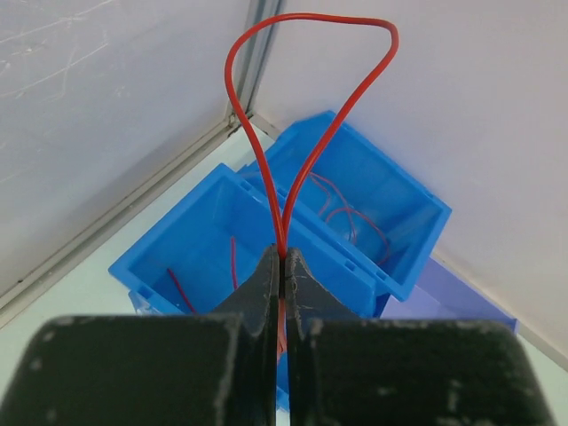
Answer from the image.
* **the spot at column 470, row 80 z distance from camera:** 14 in
* **deeper object, the spot at column 58, row 223 vs the spot at column 429, row 186:** the spot at column 429, row 186
* **the spot at column 116, row 17 to the spot at column 156, row 354 straight line:** 12 in
* **the spot at column 518, row 43 or the spot at column 116, row 17 farther away:** the spot at column 518, row 43
* **spatial distance the spot at column 295, row 234 to the spot at column 518, row 43:** 11 in
